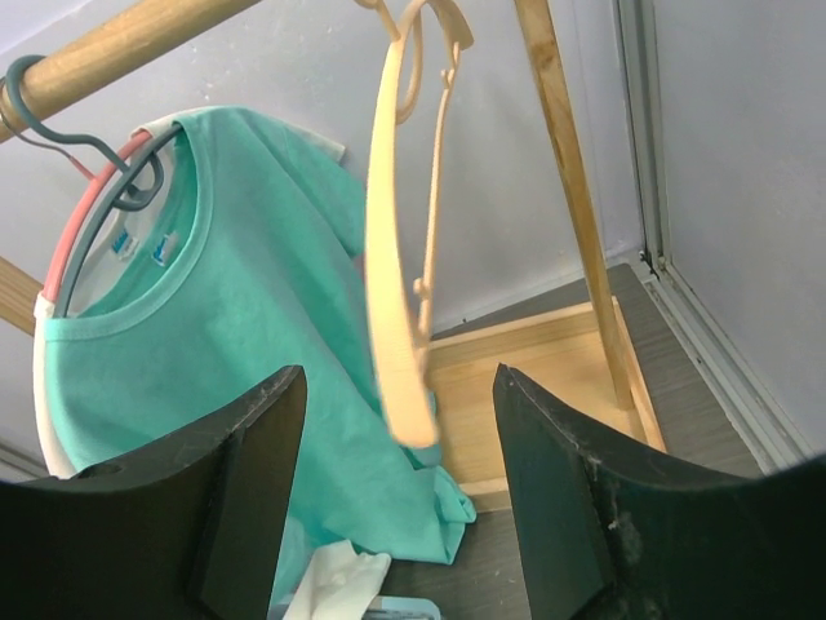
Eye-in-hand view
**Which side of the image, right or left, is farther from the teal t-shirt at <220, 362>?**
Right.

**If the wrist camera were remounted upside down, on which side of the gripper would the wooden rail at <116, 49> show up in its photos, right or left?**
Right.

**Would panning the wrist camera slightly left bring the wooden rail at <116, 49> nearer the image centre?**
Yes.

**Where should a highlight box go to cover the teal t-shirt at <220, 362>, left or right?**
Left.

